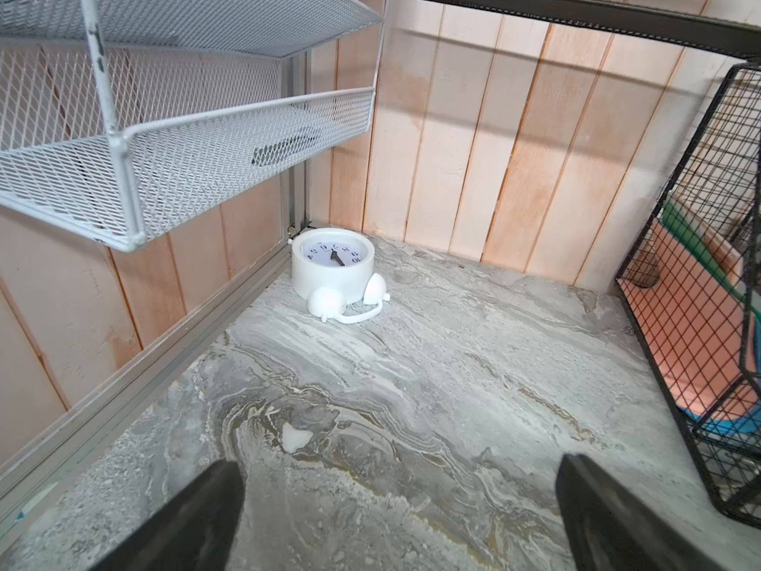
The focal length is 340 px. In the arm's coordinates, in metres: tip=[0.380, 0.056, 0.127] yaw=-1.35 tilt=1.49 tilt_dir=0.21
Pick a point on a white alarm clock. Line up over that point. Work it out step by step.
White alarm clock: at (336, 278)
Going straight down, the gripper lands: below the picture
Gap right in the picture: about -0.051 m
Gap up in the picture: about 0.222 m
Picture right, in the arm's axes = (cos(yaw), sin(yaw)) = (cos(-1.35), sin(-1.35)) = (0.219, -0.976)
Picture up, in the arm's axes = (-sin(yaw), cos(yaw)) = (0.976, 0.219)
Move = gap right * picture right + gap up * picture up = -0.051 * (0.219, -0.976) + 0.222 * (0.976, 0.219) = (0.206, 0.098) m
Goal = tip + move = (0.380, 0.056) + (0.206, 0.098) = (0.586, 0.154) m
Distance to move = sqrt(0.206^2 + 0.098^2) = 0.228 m
Already lined up (within 0.02 m)? 0.228 >= 0.02, so no
